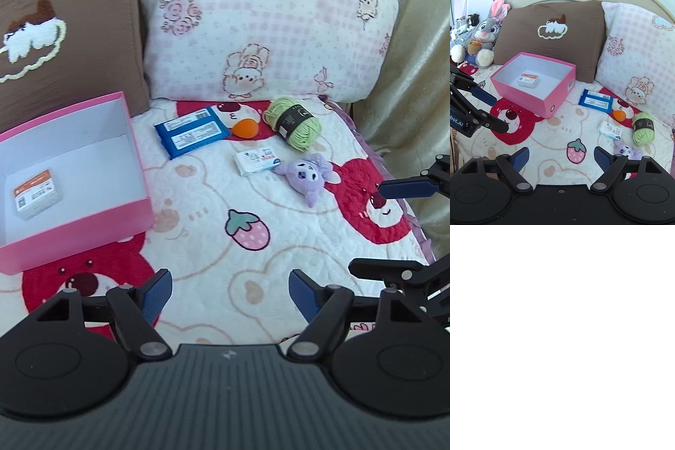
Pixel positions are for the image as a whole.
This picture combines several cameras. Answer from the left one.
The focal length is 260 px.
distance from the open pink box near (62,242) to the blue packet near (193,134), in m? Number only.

0.296

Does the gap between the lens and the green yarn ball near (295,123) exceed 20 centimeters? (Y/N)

Y.

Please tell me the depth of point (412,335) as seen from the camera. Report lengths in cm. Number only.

5.5

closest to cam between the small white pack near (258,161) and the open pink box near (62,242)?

open pink box

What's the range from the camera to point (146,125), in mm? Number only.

467

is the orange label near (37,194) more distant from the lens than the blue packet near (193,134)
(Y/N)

N.

